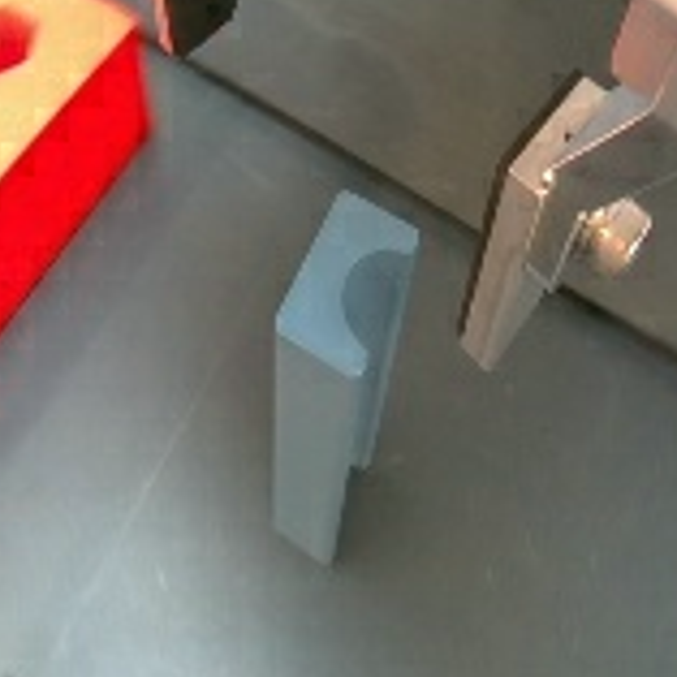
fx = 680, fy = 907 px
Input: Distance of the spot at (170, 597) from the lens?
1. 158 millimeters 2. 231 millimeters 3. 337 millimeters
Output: 2
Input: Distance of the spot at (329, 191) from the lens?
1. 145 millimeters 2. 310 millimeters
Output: 2
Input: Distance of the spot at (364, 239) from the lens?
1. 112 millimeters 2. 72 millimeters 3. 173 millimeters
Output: 3
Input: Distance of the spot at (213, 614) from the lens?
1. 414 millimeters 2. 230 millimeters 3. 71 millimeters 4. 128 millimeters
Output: 2
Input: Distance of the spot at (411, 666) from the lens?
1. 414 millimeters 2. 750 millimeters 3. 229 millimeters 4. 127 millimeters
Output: 3
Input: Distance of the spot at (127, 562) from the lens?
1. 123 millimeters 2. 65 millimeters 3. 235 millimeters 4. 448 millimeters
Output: 3
